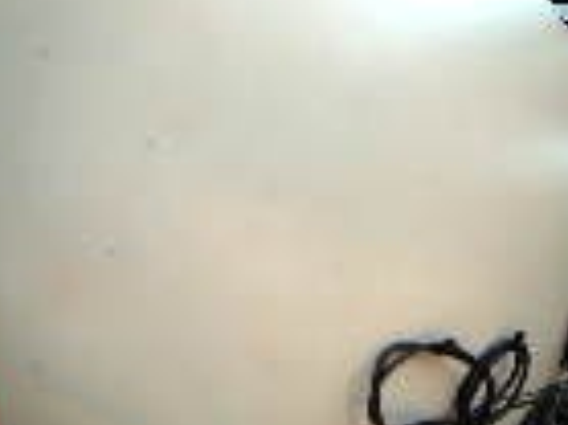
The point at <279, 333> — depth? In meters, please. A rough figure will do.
0.14 m.
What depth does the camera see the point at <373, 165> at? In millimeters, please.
149 mm.
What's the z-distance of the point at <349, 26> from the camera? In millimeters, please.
132 mm.
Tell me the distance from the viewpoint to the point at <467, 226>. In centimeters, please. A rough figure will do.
19 cm.
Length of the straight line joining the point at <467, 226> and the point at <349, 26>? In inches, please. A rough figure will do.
6 in.
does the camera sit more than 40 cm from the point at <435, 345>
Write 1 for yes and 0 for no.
0
